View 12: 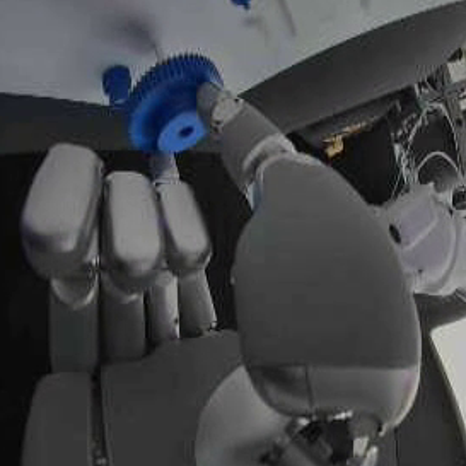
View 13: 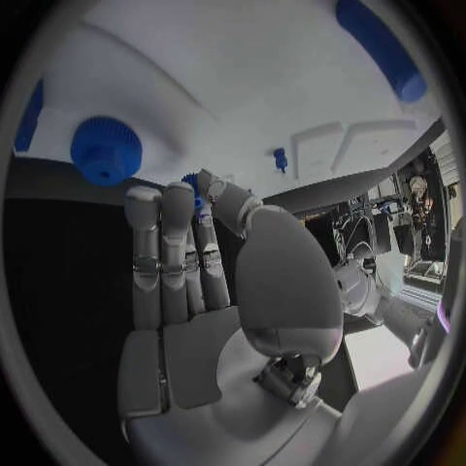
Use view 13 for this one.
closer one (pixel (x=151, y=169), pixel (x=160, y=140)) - Pixel (x=160, y=140).
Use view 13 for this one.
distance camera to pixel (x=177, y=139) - 9.1 cm.
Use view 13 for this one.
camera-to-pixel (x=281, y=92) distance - 6.1 cm.
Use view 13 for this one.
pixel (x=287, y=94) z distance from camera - 6.1 cm.
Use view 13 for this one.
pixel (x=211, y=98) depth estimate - 6.3 cm.
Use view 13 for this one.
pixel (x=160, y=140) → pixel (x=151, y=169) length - 4.2 cm.
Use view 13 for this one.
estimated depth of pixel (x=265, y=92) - 6.1 cm.
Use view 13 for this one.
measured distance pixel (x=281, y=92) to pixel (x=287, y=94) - 0.5 cm.
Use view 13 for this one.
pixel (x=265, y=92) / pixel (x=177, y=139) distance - 7.2 cm.
